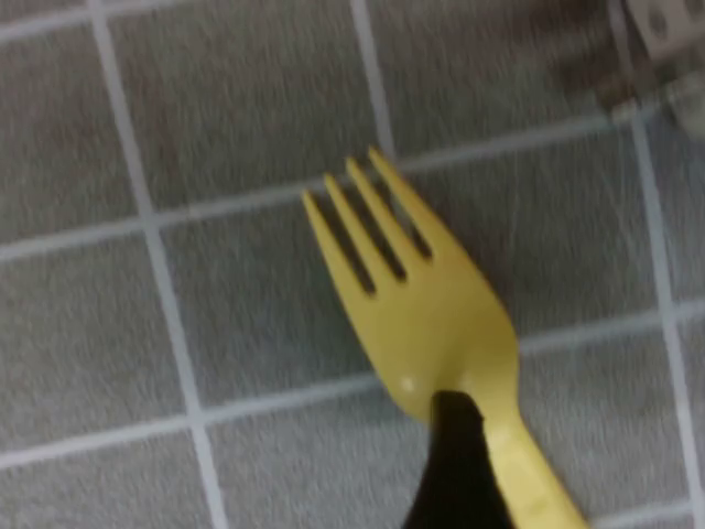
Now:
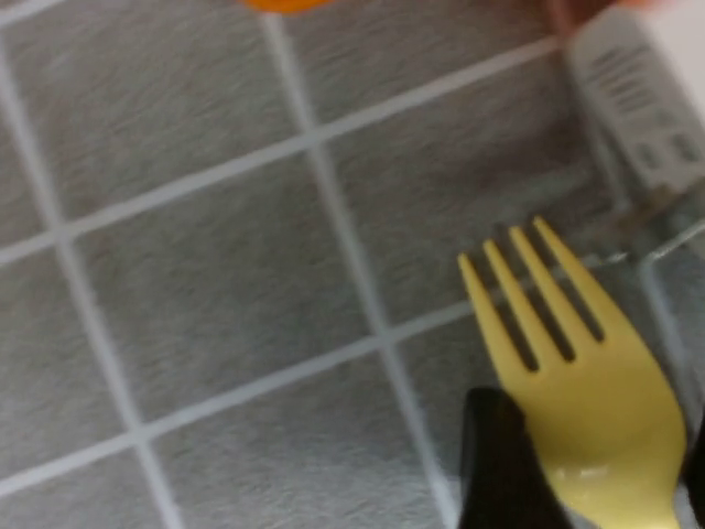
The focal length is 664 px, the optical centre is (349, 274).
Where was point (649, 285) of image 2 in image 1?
[641, 159]
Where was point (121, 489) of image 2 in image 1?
[124, 267]
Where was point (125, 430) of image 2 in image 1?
[136, 212]
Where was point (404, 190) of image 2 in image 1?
[434, 31]
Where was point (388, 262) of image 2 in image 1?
[407, 97]
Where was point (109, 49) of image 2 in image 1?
out of view
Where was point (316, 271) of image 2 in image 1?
[339, 94]
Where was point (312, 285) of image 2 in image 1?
[333, 107]
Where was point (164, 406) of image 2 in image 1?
[176, 196]
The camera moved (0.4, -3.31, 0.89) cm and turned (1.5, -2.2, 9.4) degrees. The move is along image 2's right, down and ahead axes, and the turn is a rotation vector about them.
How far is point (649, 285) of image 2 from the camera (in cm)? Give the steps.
Match in image 1: (641, 159)
Lens distortion: small
With the camera's turn undone = (641, 159) rotated by (-1.5, 2.2, -9.4) degrees = (649, 126)
Parallax in y = 126 - 285 = -159 px
Pixels from centre = 126 - 274 = -148 px
Depth = (focal length * move down - pixels from centre * move ahead) / parallax = (664 * (-3.31) - (-148) * 0.89) / (-159) = (-2197.84 - (-131.72)) / (-159) = -2066.12 / (-159) = 13.0 cm
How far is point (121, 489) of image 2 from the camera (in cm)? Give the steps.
Match in image 1: (124, 267)
Lens distortion: small
With the camera's turn undone = (124, 267) rotated by (-1.5, 2.2, -9.4) degrees = (155, 319)
Parallax in y = 319 - 489 = -170 px
Pixels from centre = 319 - 274 = 45 px
Depth = (focal length * move down - pixels from centre * move ahead) / parallax = (664 * (-3.31) - 45 * 0.89) / (-170) = (-2197.84 - 40.05) / (-170) = -2237.89 / (-170) = 13.2 cm
